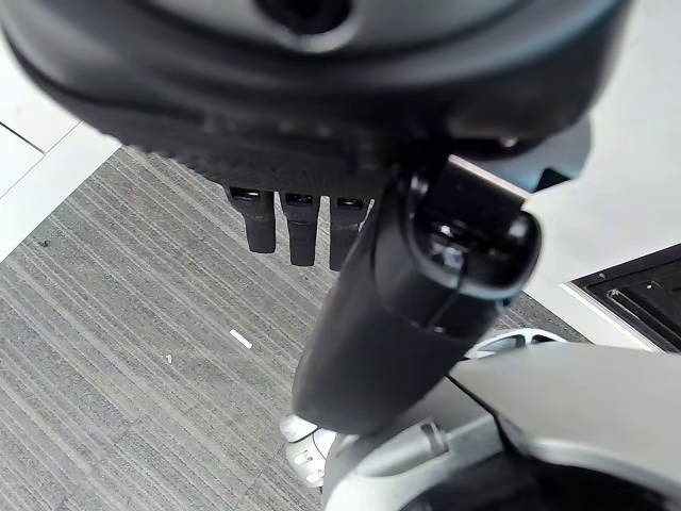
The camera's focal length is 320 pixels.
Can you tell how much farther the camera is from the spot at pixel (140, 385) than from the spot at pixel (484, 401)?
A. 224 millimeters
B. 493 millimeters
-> B. 493 millimeters
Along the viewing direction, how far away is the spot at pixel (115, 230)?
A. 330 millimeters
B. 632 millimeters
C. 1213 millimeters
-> B. 632 millimeters
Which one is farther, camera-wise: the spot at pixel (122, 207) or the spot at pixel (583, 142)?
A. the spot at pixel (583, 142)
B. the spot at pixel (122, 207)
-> B. the spot at pixel (122, 207)
